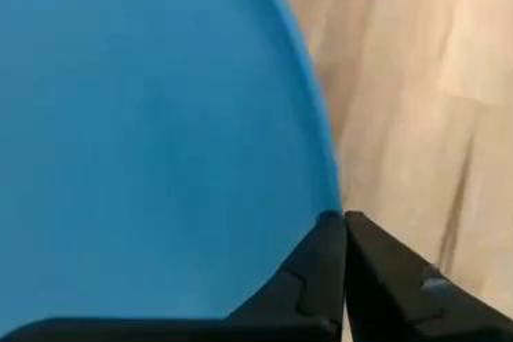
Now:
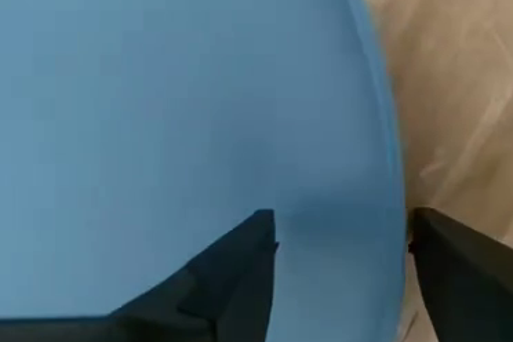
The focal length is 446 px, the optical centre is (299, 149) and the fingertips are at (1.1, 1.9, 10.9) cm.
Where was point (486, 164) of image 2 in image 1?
[324, 73]
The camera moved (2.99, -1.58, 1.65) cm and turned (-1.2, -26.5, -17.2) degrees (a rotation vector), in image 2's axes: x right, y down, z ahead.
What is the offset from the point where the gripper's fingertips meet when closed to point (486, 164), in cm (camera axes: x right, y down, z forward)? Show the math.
Match in image 1: (324, 73)
Lens distortion: small
Corrected for the turn = (324, 73) rotated by (1.2, 26.5, 17.2) degrees = (579, 98)
Parallax in x = 579 - 486 = 93 px
Pixels from centre = 579 - 299 = 280 px
Depth = (focal length * move right - pixels from centre * move ahead) / parallax = (446 * 2.99 - 280 * 1.65) / 93 = (1333.54 - 462) / 93 = 871.54 / 93 = 9.4 cm
Right of the camera = (x - centre x) * depth / focal length = (486 - 299) * 9.4 / 446 = 3.9 cm
Down from the camera = (y - centre y) * depth / focal length = (164 - 149) * 9.4 / 446 = 0.3 cm
Offset = (right, down, depth) - fingertips = (3.9, 0.3, 9.4) - (1.1, 1.9, 10.9) = (2.8, -1.6, -1.5) cm
Between the fingers? no
